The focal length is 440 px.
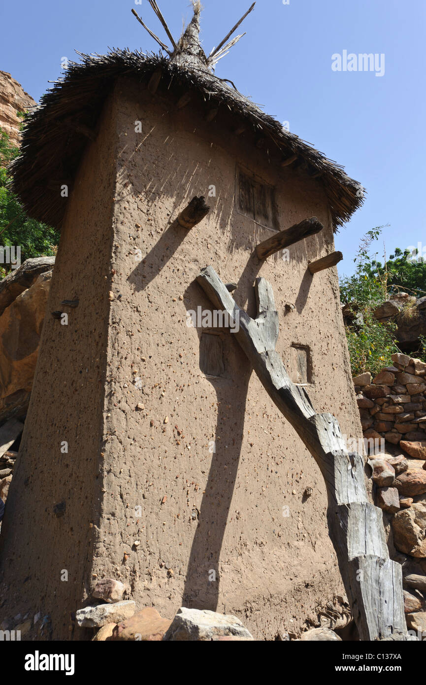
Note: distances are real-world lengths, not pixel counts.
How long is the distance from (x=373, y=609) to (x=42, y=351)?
11.9ft

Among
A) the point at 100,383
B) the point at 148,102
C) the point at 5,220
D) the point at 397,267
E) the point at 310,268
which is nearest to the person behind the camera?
the point at 100,383

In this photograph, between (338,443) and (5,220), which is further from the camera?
(5,220)

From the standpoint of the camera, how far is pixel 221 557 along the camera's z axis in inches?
129

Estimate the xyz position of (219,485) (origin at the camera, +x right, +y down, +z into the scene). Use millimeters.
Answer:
(50, 1122, 3418)

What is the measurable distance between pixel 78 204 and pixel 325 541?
4.14 metres

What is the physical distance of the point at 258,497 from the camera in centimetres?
366

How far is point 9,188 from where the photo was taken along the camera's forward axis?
4793mm

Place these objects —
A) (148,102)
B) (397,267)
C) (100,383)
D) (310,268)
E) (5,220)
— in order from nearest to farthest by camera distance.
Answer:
1. (100,383)
2. (148,102)
3. (310,268)
4. (5,220)
5. (397,267)

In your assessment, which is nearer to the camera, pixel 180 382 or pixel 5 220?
pixel 180 382

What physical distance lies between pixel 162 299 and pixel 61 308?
1363 millimetres

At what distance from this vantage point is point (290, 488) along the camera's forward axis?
12.9 ft

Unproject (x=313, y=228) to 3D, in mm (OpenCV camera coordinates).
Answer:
(911, -1028, 3930)

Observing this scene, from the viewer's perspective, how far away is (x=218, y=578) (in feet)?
10.5

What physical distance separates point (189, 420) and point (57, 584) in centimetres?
143

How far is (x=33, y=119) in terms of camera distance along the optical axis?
4098 millimetres

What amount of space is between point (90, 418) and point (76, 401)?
353mm

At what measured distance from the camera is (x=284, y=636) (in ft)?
11.5

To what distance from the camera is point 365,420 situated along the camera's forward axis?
6109mm

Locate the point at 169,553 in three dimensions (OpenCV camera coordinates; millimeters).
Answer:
(-302, 1454, 3002)

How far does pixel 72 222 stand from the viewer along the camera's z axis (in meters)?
4.65

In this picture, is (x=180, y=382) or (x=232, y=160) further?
(x=232, y=160)

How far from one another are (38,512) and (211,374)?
1824 millimetres
